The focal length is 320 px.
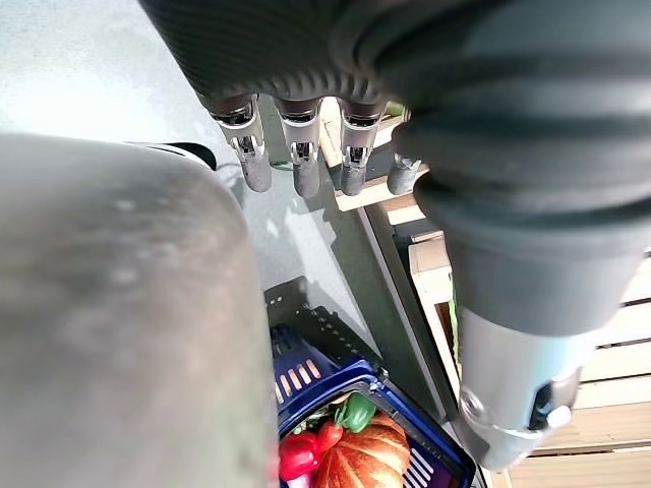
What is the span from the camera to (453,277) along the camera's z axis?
8.7 cm

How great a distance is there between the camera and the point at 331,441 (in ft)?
1.998

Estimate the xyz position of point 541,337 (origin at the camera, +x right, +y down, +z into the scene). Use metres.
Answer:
(0.051, 0.018, 0.079)

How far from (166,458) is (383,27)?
12.2 centimetres

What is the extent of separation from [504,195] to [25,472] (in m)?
0.121

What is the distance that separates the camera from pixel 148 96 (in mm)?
607

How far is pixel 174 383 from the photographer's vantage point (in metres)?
0.101

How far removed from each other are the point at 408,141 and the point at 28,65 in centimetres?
77.9

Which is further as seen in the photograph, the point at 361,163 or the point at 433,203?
the point at 361,163

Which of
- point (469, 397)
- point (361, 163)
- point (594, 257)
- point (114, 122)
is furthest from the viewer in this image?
point (114, 122)

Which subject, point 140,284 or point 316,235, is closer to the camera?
point 140,284

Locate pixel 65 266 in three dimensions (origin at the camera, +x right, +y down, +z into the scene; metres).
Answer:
(-0.080, 0.001, 0.096)

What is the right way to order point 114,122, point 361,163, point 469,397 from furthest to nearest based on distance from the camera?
point 114,122 > point 361,163 > point 469,397

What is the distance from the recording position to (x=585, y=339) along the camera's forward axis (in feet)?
0.258

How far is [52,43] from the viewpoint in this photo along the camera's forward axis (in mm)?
540

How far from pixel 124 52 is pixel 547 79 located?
75.8 cm

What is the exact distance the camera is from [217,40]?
78 millimetres

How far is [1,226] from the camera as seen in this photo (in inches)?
3.85

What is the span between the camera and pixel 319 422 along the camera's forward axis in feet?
2.015

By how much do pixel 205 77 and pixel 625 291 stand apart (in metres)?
0.122

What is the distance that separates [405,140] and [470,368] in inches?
3.01

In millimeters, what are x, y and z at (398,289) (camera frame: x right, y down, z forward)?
(147, 60, 719)

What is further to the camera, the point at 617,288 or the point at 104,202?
the point at 104,202
